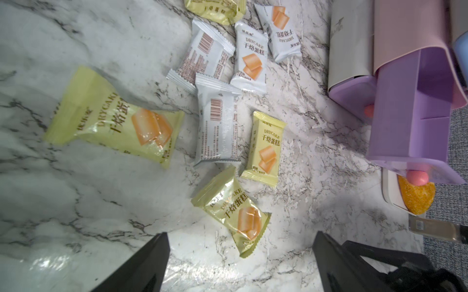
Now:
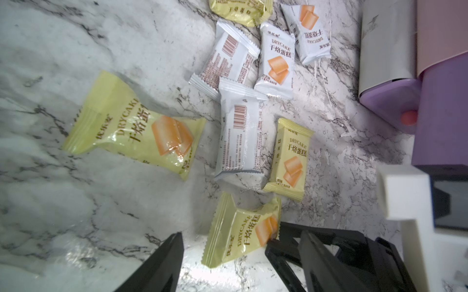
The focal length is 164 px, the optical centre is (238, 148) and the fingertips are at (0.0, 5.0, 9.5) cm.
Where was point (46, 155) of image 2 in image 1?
[24, 148]
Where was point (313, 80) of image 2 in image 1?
[286, 76]
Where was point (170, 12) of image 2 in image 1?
[146, 9]
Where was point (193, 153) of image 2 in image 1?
[172, 144]
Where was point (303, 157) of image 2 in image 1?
[276, 147]
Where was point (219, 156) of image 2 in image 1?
[198, 146]
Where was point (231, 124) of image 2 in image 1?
[208, 116]
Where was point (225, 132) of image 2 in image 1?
[202, 124]
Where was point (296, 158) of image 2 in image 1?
[270, 147]
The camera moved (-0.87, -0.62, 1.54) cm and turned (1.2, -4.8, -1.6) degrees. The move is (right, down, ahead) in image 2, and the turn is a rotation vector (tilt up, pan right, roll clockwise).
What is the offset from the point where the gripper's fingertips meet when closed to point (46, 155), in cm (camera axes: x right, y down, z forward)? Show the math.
Match in image 1: (24, 148)
Lens distortion: small
With the camera's turn undone = (24, 148) rotated by (-1.2, 4.8, 1.6) degrees = (58, 146)
Parallax in x = 58 - 46 = 12 px
Pixels from centre = 58 - 238 = -180 px
Depth = (focal length × move right - pixels from centre × move ahead) / parallax = (164 × (-0.87) - (-180) × 1.54) / 12 = (-142.68 - (-277.2)) / 12 = 134.52 / 12 = 11.2 cm
Right of the camera = (x - centre x) × depth / focal length = (46 - 238) × 11.2 / 164 = -13.1 cm
Down from the camera = (y - centre y) × depth / focal length = (155 - 148) × 11.2 / 164 = 0.5 cm
From the fingertips = (right, down, depth) - fingertips = (-13.1, 0.5, 11.2) - (0.0, 5.0, 9.5) = (-13.1, -4.5, 1.7) cm
Would closing now pinch that exact spot? no
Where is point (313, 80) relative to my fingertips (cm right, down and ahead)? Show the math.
Match in image 1: (286, 76)
Lens distortion: small
With the camera's turn undone = (286, 76) rotated by (-1.2, 4.8, 1.6) degrees = (303, 80)
Parallax in x = 303 - 313 = -10 px
Pixels from centre = 303 - 238 = 65 px
Depth = (focal length × move right - pixels from centre × move ahead) / parallax = (164 × (-0.87) - 65 × 1.54) / (-10) = (-142.68 - 100.1) / (-10) = -242.78 / (-10) = 24.3 cm
Right of the camera ≈ 11.1 cm
Down from the camera ≈ -9.5 cm
From the fingertips = (right, down, depth) - fingertips = (11.1, -9.5, 24.3) - (0.0, 5.0, 9.5) = (11.1, -14.5, 14.8) cm
Would closing now pinch that exact spot? no
